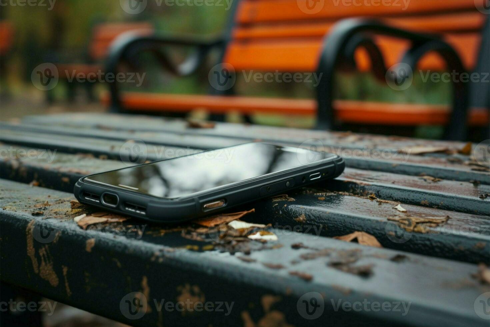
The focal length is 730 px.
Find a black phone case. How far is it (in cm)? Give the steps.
Position in the image: (207, 197)
Endpoints: (79, 201), (342, 171)
Apparent size = √((342 − 79)² + (201 − 171)²) = 265 px
True size ≈ 12.4 cm
Distance = focal length × true size ÷ apparent size = 730 × 12.4 ÷ 265 = 34.2 cm
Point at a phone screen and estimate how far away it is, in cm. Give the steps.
Position in the image: (208, 170)
Endpoints: (85, 180), (332, 154)
Apparent size = √((332 − 85)² + (180 − 154)²) = 248 px
True size ≈ 12.8 cm
Distance = focal length × true size ÷ apparent size = 730 × 12.8 ÷ 248 = 37.7 cm
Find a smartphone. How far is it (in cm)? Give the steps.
Position in the image: (205, 181)
Endpoints: (78, 199), (342, 161)
Apparent size = √((342 − 78)² + (199 − 161)²) = 267 px
True size ≈ 13.1 cm
Distance = focal length × true size ÷ apparent size = 730 × 13.1 ÷ 267 = 35.8 cm
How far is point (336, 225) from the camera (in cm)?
33.3
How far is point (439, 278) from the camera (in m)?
0.282
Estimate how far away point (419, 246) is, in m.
0.314
